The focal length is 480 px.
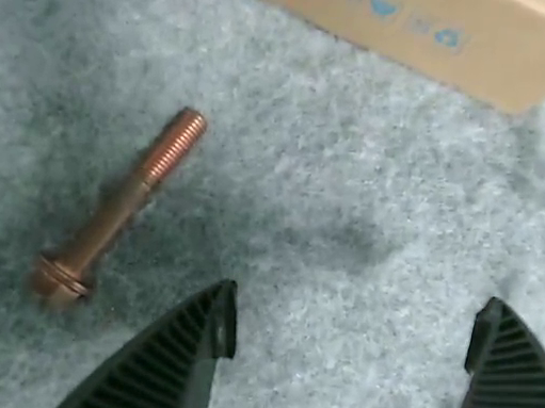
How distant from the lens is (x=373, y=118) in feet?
0.553

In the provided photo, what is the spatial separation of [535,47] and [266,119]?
0.274ft

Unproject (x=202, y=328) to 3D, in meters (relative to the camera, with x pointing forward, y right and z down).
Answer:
(0.106, -0.016, 0.028)

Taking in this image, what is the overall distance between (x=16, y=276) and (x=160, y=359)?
80 mm

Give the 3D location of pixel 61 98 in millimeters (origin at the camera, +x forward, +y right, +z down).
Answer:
(162, -71, -35)

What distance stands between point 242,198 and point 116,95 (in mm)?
56

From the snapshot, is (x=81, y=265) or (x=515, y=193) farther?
(x=515, y=193)

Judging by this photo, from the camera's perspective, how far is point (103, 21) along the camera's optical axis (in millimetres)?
168

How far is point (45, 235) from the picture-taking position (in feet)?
0.503

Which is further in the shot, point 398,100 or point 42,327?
point 398,100

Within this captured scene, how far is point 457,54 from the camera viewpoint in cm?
15.5

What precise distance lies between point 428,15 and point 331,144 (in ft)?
0.161

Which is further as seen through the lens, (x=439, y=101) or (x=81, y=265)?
(x=439, y=101)

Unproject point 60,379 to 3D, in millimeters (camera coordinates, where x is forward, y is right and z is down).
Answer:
(146, -64, 53)

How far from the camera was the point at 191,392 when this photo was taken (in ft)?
0.301

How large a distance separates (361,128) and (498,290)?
0.071 m

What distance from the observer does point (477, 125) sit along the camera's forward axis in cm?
17.1

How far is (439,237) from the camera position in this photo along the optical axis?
0.530ft

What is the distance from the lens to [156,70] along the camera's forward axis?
6.55 inches

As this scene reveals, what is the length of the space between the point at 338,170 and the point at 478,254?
5.4 centimetres

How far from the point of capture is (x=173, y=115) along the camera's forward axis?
0.538ft
